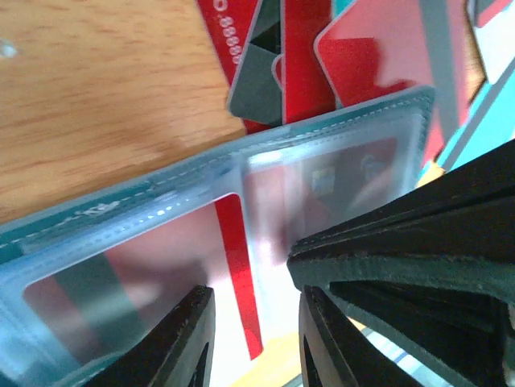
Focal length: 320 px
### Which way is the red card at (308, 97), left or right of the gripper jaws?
Right.

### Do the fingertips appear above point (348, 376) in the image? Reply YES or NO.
YES.

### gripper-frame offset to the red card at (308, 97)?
0.6 in to the right, 2.2 in up and 1.0 in forward.

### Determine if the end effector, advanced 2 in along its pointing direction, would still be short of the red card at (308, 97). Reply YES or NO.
NO.

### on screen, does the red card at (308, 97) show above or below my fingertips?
Above.

